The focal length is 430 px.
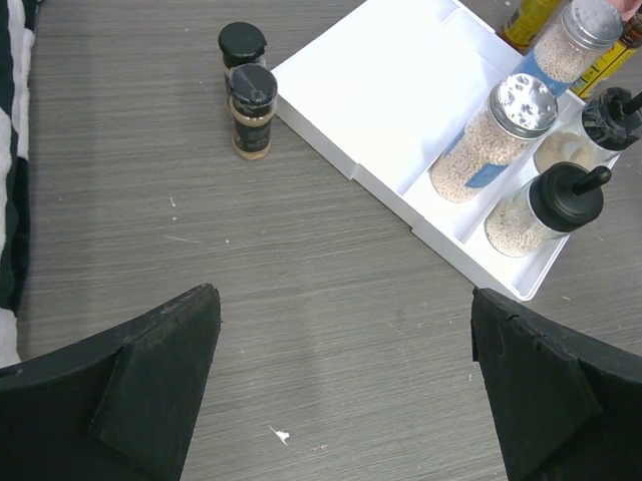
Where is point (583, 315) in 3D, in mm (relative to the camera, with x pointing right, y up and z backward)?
(292, -83, -459)

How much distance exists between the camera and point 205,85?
0.48 meters

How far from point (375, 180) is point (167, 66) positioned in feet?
0.86

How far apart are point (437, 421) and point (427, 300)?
0.12 metres

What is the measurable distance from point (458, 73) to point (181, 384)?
53.3 cm

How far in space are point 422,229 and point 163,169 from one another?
0.890ft

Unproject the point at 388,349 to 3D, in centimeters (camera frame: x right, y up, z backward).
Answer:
(6.7, -10.7, -42.1)

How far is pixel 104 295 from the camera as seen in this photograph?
1.324 feet

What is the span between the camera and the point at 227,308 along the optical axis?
0.41 m

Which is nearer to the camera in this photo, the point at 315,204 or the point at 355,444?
the point at 355,444

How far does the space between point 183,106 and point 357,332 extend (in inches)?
11.81

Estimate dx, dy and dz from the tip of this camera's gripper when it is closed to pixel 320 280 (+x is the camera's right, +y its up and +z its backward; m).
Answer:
(-0.008, -0.021, -0.284)

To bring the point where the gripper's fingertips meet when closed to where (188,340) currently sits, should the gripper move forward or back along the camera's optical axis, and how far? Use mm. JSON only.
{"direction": "back", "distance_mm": 26}

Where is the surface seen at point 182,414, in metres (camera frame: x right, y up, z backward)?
(-0.037, -0.047, -0.118)

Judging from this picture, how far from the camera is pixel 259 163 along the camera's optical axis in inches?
18.27

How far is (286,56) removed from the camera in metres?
0.51

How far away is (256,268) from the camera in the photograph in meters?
0.43

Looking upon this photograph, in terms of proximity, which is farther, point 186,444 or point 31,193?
point 31,193

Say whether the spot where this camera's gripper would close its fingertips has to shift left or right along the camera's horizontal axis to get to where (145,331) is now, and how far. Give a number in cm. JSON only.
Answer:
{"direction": "left", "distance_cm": 4.8}

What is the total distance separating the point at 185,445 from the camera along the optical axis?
0.397ft

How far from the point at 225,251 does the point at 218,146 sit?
11.5 cm

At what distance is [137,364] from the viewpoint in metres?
0.09

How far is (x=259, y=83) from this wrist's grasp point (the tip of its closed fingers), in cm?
27.5

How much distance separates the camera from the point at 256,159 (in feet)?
1.52

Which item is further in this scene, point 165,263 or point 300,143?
point 300,143

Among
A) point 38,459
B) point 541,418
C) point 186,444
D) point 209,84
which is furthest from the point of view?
point 209,84

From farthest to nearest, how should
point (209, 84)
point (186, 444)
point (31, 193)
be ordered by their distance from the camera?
point (209, 84)
point (31, 193)
point (186, 444)
